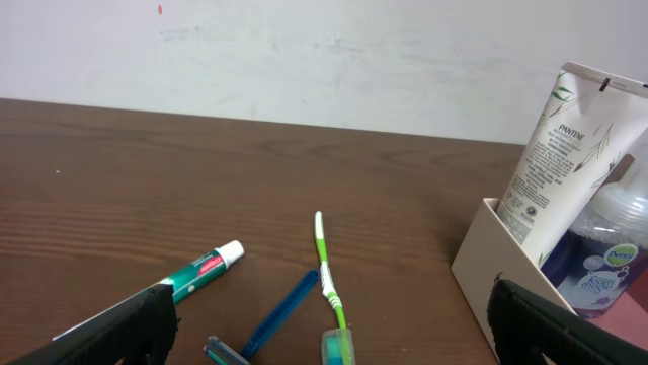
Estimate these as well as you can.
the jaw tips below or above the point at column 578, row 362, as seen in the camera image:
Above.
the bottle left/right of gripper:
Right.
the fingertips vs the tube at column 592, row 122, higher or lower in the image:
Lower.
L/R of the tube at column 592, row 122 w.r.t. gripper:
Right.
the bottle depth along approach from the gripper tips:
5.5 inches.
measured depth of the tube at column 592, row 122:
8.5 inches.
